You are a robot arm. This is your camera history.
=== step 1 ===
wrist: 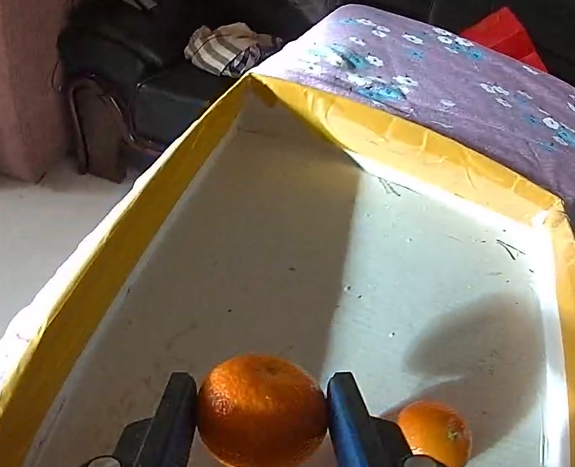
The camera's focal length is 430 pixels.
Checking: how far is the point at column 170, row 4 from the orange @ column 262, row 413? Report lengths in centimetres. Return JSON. {"estimate_cm": 125.4}
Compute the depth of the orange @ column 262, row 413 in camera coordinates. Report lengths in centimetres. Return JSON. {"estimate_cm": 9.7}
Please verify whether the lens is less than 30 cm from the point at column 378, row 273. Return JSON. {"estimate": true}
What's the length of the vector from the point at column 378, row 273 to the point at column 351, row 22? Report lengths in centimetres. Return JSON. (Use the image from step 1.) {"estimate_cm": 40.6}
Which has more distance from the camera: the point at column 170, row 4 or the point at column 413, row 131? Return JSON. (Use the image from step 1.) {"estimate": "point at column 170, row 4"}
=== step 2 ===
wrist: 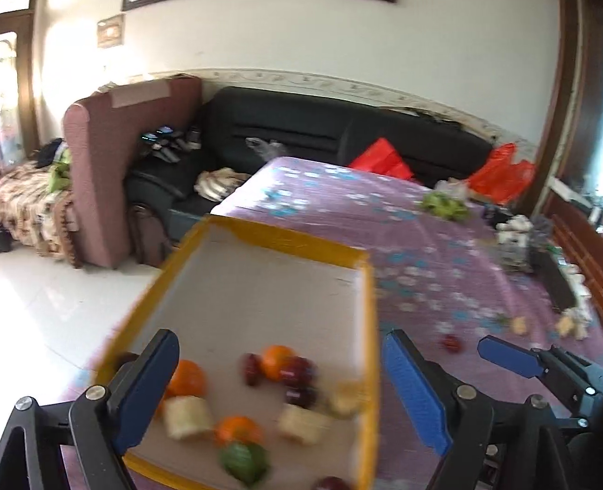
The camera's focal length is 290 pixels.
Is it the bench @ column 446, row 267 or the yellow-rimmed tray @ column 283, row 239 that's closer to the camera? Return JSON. {"estimate": "yellow-rimmed tray"}
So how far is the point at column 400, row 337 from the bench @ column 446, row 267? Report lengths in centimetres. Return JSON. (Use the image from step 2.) {"estimate_cm": 39.5}
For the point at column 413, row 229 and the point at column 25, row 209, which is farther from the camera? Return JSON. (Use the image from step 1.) {"estimate": "point at column 25, row 209"}
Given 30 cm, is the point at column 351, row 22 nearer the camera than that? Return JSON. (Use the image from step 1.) {"estimate": false}
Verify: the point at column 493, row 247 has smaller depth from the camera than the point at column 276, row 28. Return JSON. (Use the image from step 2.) {"estimate": true}
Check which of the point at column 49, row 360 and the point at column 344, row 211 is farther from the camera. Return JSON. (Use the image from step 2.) {"estimate": "point at column 49, row 360"}
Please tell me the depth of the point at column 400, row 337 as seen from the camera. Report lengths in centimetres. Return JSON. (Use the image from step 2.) {"estimate_cm": 10.4}
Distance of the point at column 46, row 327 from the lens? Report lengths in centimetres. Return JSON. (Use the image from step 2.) {"estimate_cm": 89.8}
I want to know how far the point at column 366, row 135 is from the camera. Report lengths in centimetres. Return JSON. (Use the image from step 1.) {"estimate_cm": 26.5}
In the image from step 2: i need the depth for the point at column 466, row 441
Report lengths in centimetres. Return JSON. {"estimate_cm": 5.1}
